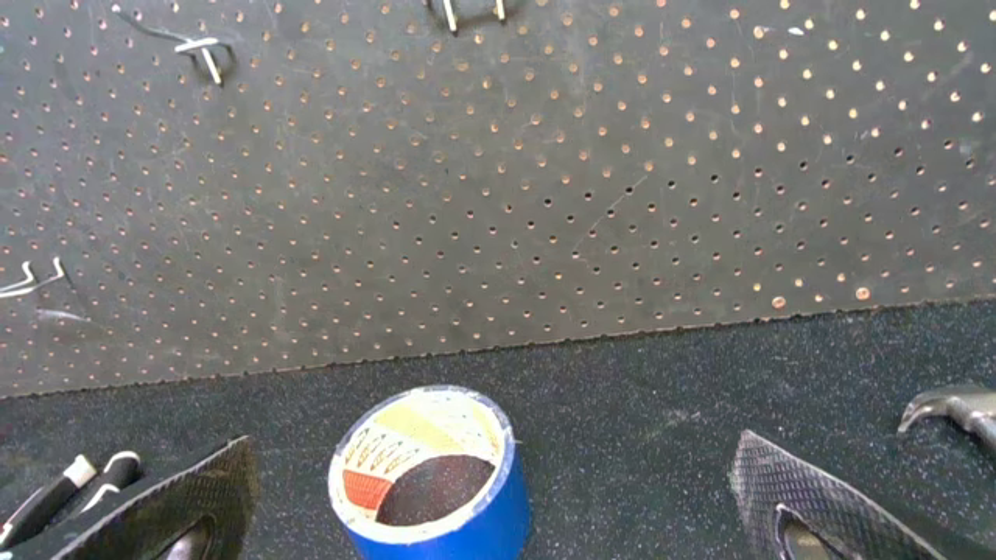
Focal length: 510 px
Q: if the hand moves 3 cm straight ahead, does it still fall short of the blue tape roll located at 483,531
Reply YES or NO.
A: YES
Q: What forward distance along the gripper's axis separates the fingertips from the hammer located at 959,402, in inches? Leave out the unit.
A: 4.7
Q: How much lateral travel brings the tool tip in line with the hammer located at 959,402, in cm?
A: right by 22.2
